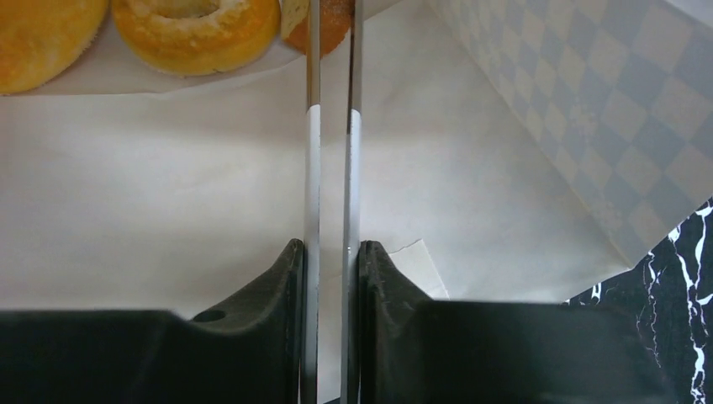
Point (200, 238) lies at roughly 0.244 metres from the camera.
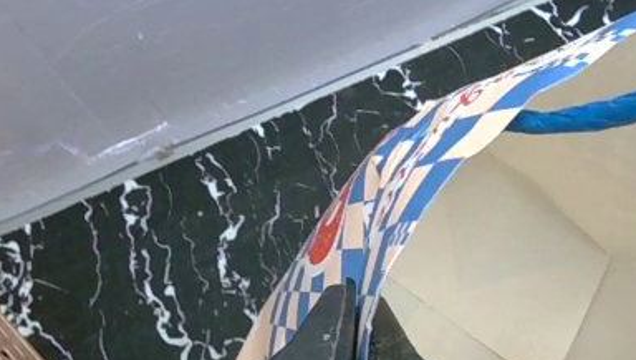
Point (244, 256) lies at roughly 0.495 metres from the camera.
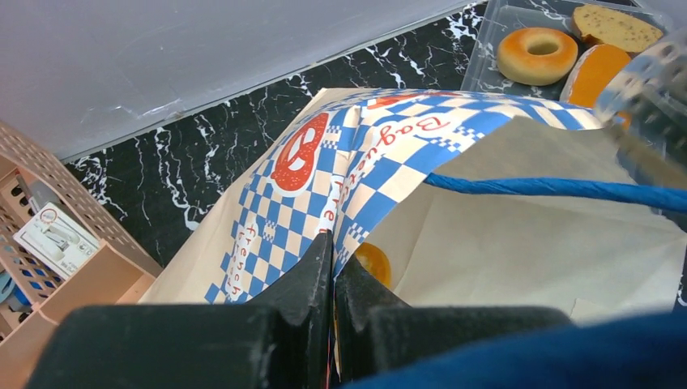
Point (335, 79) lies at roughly 0.514 metres from the camera.
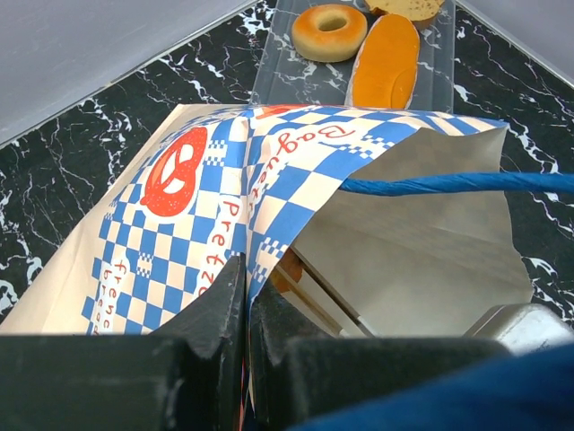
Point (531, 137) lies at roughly 0.491 metres from the camera.
